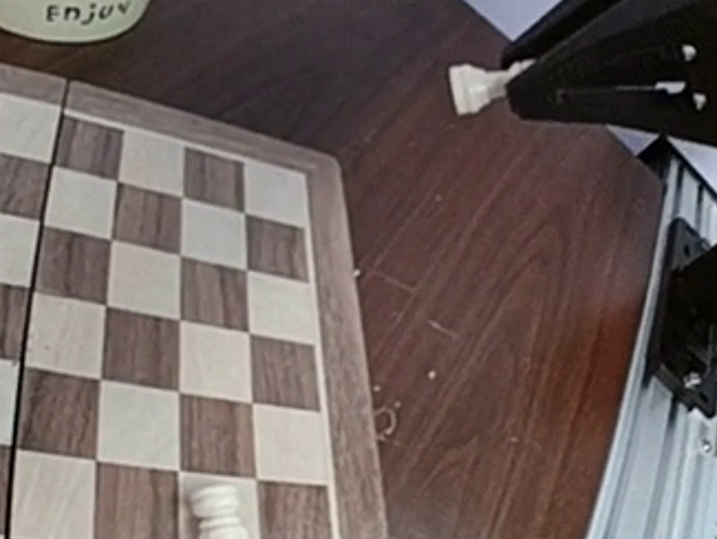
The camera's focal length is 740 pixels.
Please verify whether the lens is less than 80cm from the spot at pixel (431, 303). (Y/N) Y
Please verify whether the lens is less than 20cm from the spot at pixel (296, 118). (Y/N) N
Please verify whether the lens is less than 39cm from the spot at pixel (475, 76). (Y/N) Y
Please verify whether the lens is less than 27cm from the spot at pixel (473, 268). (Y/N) N
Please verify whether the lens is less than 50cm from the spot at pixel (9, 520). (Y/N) Y
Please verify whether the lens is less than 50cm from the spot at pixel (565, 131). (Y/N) N
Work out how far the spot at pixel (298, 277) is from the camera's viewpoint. 32.7cm
